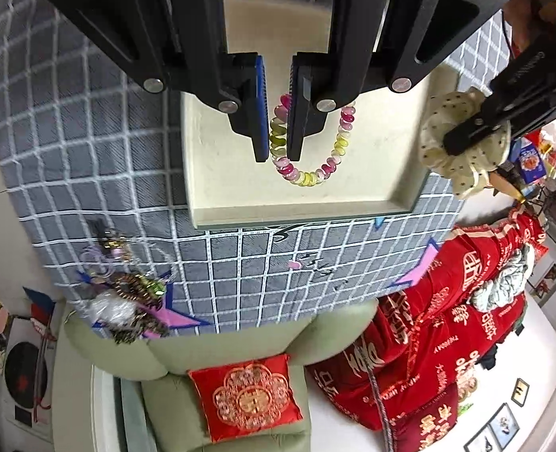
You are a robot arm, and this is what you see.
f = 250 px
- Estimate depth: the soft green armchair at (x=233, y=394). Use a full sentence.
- The range from the camera to the soft green armchair at (x=233, y=394) is 0.779 m.
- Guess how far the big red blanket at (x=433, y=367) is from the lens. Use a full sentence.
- Measured from the camera, the big red blanket at (x=433, y=367) is 1.238 m away.
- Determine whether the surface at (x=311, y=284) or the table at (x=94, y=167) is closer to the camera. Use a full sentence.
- Comparing how far the surface at (x=311, y=284) and the table at (x=94, y=167) are from the camera, the nearer is the table at (x=94, y=167).
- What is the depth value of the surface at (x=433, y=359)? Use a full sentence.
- Seen from the camera, the surface at (x=433, y=359) lies at a depth of 1.271 m.
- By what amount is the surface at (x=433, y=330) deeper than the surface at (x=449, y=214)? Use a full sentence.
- The depth of the surface at (x=433, y=330) exceeds that of the surface at (x=449, y=214) by 0.954 m.
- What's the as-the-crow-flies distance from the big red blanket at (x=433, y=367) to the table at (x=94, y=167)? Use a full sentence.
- A straight line from the big red blanket at (x=433, y=367) to the table at (x=94, y=167) would be 1.946 m long.
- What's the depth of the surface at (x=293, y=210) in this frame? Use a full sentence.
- From the lens, the surface at (x=293, y=210) is about 0.276 m away.
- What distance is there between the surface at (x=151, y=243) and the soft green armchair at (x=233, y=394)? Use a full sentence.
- Measured in 3D, the distance from the surface at (x=151, y=243) to the soft green armchair at (x=233, y=394) is 0.814 m.
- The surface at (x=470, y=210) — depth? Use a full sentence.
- From where the picture was taken, the surface at (x=470, y=210) is about 1.460 m away.
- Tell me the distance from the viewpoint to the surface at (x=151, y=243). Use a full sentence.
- Looking through the camera, the surface at (x=151, y=243) is about 0.268 m away.
